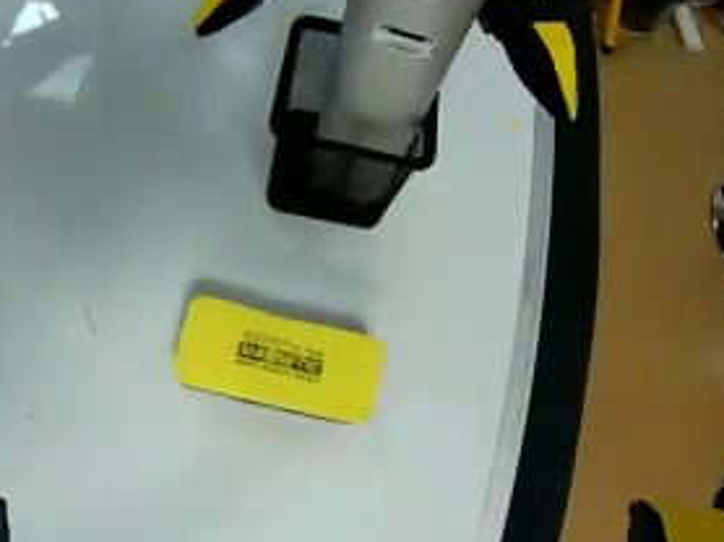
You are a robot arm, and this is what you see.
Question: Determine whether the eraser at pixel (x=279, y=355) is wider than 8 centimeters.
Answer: no

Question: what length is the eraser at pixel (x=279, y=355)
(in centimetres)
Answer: 11.1

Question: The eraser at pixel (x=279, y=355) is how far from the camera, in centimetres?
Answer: 28.7

